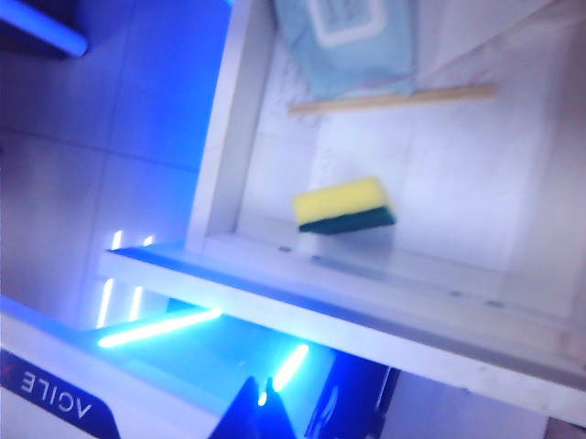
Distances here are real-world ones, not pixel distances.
The vector from the spot at pixel column 343, row 235 to the spot at pixel column 90, row 17 has a length of 1.146 meters.
Measured point to point, the spot at pixel column 405, row 198 and the spot at pixel column 48, row 132 are 1.180 meters apart.
From where the picture was taken, the spot at pixel column 236, row 18 is about 0.379 meters away.
Comparing the spot at pixel column 90, row 17 with the spot at pixel column 412, row 230, the object at greater depth is the spot at pixel column 90, row 17.
The segment joining the spot at pixel column 412, row 230 and the spot at pixel column 236, row 18 has a length of 0.255 meters.
In camera coordinates, the spot at pixel column 85, row 29 has a depth of 1.178 meters.
